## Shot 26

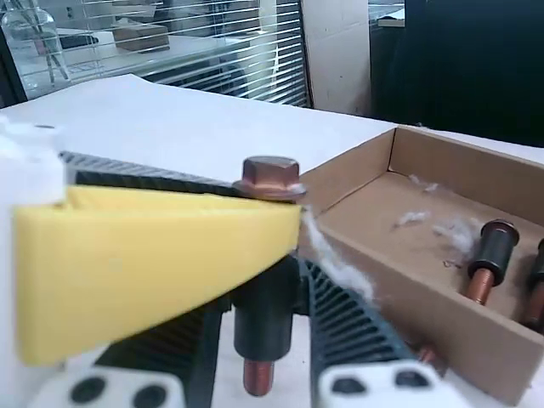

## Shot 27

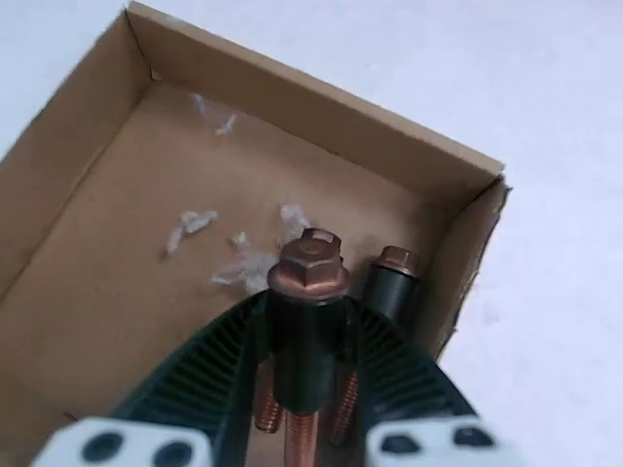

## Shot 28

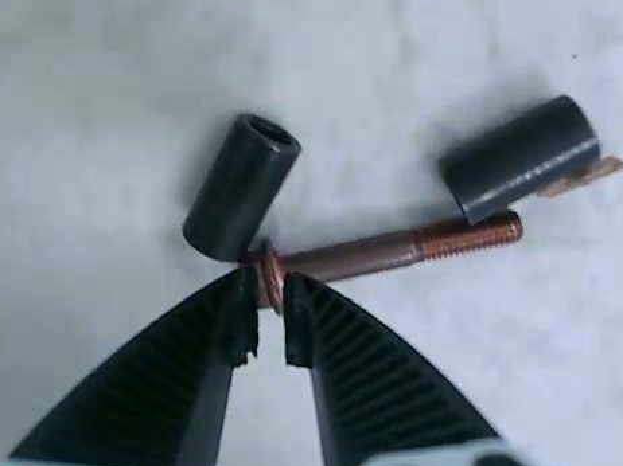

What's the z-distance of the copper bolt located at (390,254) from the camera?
Roughly 16 cm.
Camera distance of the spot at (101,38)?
Roughly 15 cm.
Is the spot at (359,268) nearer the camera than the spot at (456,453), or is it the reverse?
The spot at (456,453).
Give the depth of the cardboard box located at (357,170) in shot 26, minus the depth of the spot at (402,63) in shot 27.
11 cm.
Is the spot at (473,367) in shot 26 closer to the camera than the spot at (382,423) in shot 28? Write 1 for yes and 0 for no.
0
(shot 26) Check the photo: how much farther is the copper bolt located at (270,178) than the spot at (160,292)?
Roughly 4 cm.
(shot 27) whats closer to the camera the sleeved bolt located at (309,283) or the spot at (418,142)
The sleeved bolt located at (309,283).
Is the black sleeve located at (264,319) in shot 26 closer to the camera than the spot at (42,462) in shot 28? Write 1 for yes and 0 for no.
0
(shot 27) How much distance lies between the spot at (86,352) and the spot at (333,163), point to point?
Roughly 13 cm.
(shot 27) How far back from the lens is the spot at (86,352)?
Roughly 17 cm.
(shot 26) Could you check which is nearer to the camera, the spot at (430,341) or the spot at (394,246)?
The spot at (430,341).
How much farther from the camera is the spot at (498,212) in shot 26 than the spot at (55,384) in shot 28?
10 cm.
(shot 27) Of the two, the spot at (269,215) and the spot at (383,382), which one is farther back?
The spot at (269,215).
